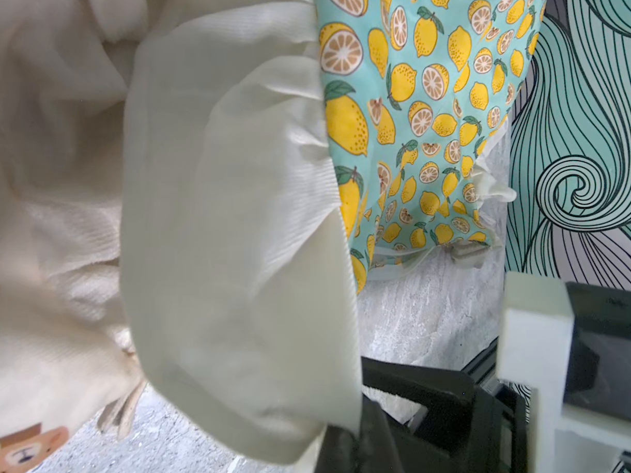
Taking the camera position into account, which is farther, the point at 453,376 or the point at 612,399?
the point at 453,376

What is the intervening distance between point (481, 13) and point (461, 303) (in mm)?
337

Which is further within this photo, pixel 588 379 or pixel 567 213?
pixel 567 213

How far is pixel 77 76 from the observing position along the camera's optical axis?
133 mm

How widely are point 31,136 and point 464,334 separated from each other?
1.617ft

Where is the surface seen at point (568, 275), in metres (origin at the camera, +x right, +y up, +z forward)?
(0.423, -0.061, 0.537)

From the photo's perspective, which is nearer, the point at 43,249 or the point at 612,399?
the point at 612,399

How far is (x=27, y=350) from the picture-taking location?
12.8 centimetres

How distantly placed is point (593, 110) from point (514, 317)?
0.549 meters

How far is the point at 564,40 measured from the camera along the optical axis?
482 millimetres

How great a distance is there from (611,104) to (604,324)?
537 millimetres

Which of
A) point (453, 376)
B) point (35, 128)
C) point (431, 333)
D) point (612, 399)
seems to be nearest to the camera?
point (612, 399)

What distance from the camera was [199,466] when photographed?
242 mm

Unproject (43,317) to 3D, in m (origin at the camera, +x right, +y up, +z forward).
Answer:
(-0.096, -0.027, 0.139)

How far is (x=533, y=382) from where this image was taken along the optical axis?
0.361ft

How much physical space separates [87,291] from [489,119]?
332mm

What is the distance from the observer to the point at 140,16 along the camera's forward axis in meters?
0.134

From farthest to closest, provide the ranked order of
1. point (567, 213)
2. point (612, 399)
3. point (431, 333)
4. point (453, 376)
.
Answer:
point (567, 213)
point (431, 333)
point (453, 376)
point (612, 399)

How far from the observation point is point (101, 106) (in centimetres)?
14.8

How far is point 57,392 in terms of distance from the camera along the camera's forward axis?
138 mm

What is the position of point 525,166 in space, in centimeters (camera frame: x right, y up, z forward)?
(36.8, 11.5, 55.9)

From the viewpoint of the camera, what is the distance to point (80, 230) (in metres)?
0.150

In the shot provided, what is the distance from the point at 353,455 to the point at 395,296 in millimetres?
289
